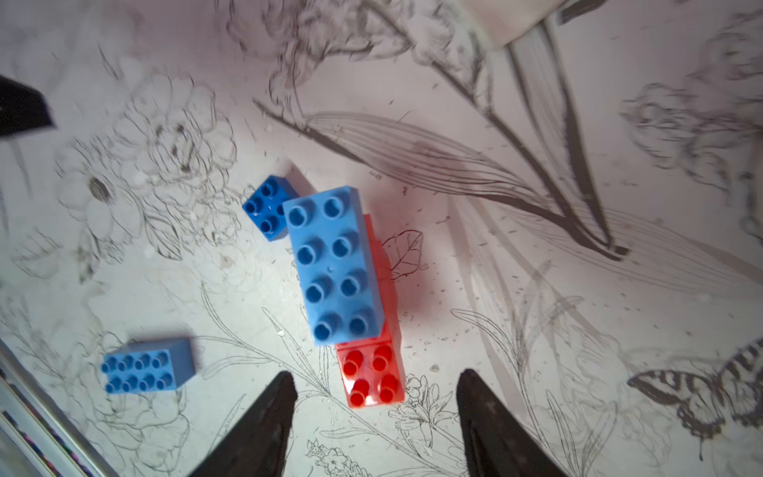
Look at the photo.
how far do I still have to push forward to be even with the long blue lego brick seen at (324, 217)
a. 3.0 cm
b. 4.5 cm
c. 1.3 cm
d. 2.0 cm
b

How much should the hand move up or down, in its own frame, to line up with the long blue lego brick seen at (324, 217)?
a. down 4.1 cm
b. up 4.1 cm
b

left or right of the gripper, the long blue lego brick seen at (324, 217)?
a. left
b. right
a

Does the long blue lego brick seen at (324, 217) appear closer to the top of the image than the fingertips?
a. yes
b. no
a

